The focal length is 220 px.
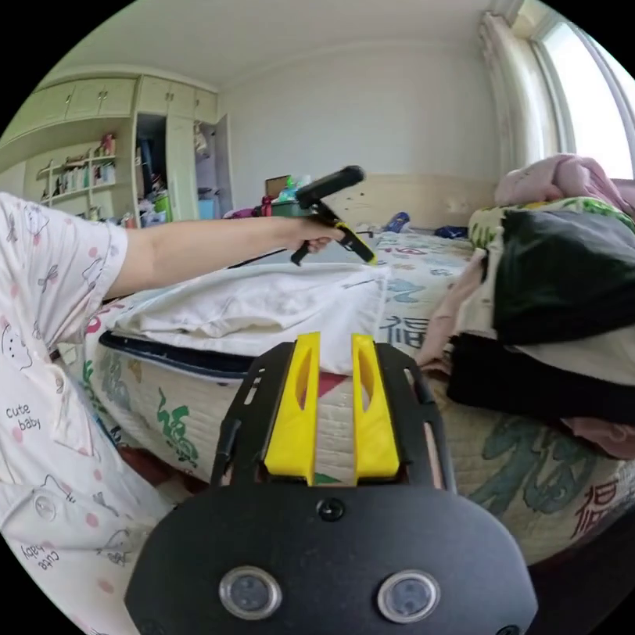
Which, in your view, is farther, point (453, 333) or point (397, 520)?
point (453, 333)

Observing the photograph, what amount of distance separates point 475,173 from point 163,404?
3.175 meters

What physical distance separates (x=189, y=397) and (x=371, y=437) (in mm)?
315

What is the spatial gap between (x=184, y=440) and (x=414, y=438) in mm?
390

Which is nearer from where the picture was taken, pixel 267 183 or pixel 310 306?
pixel 310 306

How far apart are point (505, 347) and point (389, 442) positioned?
0.592 feet

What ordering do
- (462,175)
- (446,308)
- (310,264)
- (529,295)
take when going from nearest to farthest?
(529,295) < (446,308) < (310,264) < (462,175)

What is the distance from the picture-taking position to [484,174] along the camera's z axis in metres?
1.812

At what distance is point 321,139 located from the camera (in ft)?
7.701

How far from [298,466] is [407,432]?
0.120 feet

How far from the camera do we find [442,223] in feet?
7.361

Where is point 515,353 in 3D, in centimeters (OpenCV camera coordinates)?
(18.3, 2.9, 15.1)

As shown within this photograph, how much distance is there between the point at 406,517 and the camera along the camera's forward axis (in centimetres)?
3.5

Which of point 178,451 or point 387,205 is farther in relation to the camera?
point 387,205

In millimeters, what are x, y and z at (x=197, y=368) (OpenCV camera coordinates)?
(-157, 63, 260)

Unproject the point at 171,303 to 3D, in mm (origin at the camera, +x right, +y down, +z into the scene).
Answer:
(-364, -41, 489)

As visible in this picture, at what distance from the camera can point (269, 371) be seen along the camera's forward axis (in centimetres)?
9.2

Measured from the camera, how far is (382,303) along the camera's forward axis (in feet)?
1.380

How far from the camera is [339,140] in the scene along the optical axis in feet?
7.495

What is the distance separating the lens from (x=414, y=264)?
70.5 cm

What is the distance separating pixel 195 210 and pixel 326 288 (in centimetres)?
338.5

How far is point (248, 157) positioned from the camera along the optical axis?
2.729 m

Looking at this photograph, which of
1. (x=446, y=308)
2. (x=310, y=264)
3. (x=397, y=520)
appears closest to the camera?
(x=397, y=520)
